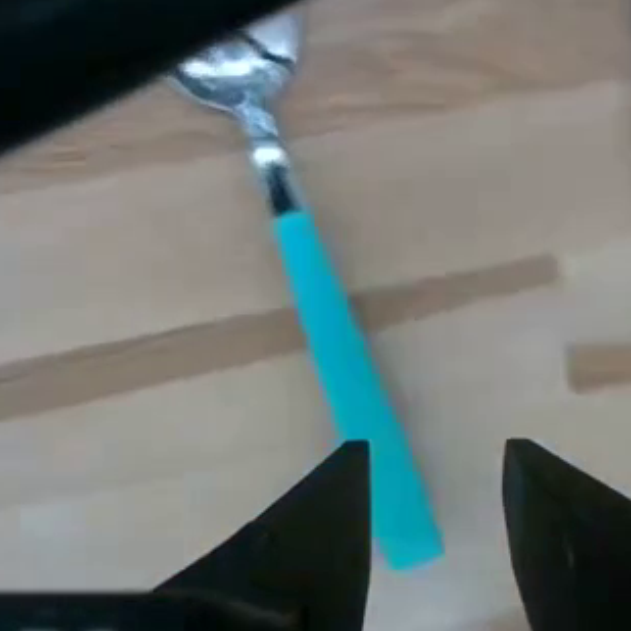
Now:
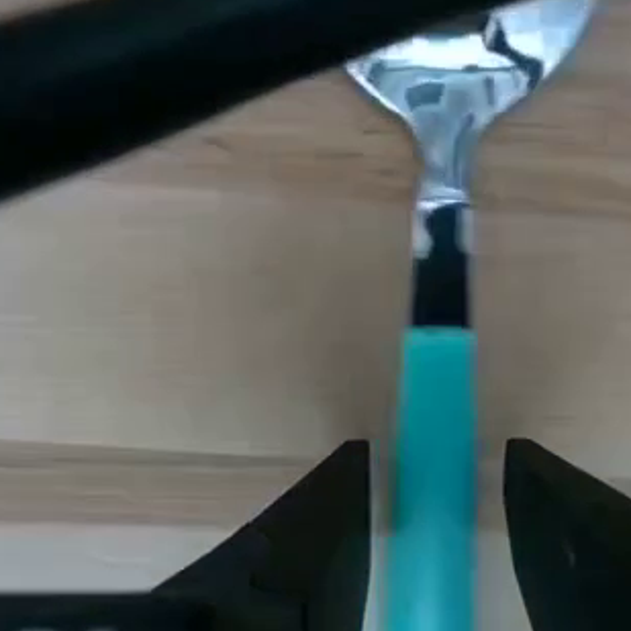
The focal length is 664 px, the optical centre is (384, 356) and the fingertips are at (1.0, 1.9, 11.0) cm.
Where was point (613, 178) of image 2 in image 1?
[340, 103]
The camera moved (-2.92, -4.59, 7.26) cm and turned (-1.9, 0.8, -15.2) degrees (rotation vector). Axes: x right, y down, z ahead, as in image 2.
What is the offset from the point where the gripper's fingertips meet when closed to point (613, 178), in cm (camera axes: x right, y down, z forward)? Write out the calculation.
Match in image 1: (340, 103)
Lens distortion: small
With the camera's turn undone = (340, 103) rotated by (1.9, -0.8, 15.2) degrees = (402, 74)
Disparity in x = 402 - 613 = -211 px
Pixels from centre = 402 - 384 = 18 px
Depth = (focal length · move right - pixels from centre · move ahead) / disparity = (664 · (-2.92) - 18 · 7.26) / (-211) = (-1938.88 - 130.68) / (-211) = -2069.56 / (-211) = 9.8 cm
Right of the camera = (x - centre x) · depth / focal length = (613 - 384) · 9.8 / 664 = 3.4 cm
Down from the camera = (y - centre y) · depth / focal length = (178 - 356) · 9.8 / 664 = -2.6 cm
Offset = (right, down, depth) - fingertips = (3.4, -2.6, 9.8) - (1.0, 1.9, 11.0) = (2.4, -4.5, -1.2) cm
Between the fingers? no
